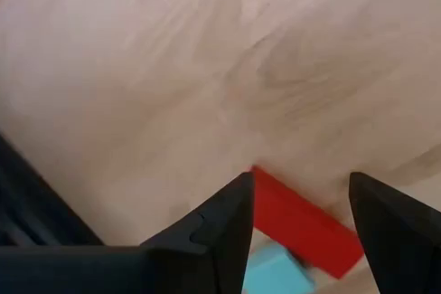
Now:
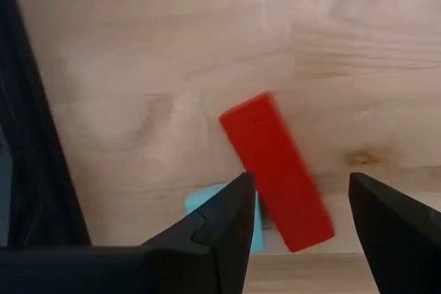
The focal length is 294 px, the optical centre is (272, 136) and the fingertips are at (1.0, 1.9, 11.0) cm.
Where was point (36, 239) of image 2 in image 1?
out of view
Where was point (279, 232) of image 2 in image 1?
[319, 268]
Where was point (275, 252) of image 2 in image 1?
[327, 283]
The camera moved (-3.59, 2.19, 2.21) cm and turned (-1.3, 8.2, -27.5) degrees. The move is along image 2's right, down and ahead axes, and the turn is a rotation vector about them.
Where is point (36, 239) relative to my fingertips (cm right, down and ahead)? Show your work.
Match in image 1: out of view, so can't triangulate
Depth by eye ≈ 14.8 cm
Right of the camera ≈ -12.1 cm
Down from the camera ≈ 5.3 cm
Offset = (right, down, depth) − fingertips = (-12.1, 5.3, 14.8) − (1.0, 1.9, 11.0) = (-13.1, 3.4, 3.8) cm
Between the fingers? no
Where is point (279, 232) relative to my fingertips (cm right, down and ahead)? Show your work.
Match in image 1: (319, 268)
Lens distortion: small
Corrected for the turn = (319, 268) rotated by (1.3, -8.2, 27.5) degrees = (214, 257)
Shift in x = 214 − 279 = -65 px
Pixels from centre = 214 − 272 = -58 px
Depth = (focal length × move right − pixels from centre × move ahead) ÷ shift = (294 × (-3.59) − (-58) × 2.21) ÷ (-65) = (-1055.46 − (-128.18)) ÷ (-65) = -927.28 ÷ (-65) = 14.3 cm
Right of the camera = (x − centre x) × depth ÷ focal length = (279 − 272) × 14.3 ÷ 294 = 0.3 cm
Down from the camera = (y − centre y) × depth ÷ focal length = (232 − 136) × 14.3 ÷ 294 = 4.7 cm
Offset = (right, down, depth) − fingertips = (0.3, 4.7, 14.3) − (1.0, 1.9, 11.0) = (-0.7, 2.8, 3.3) cm
Between the fingers? no
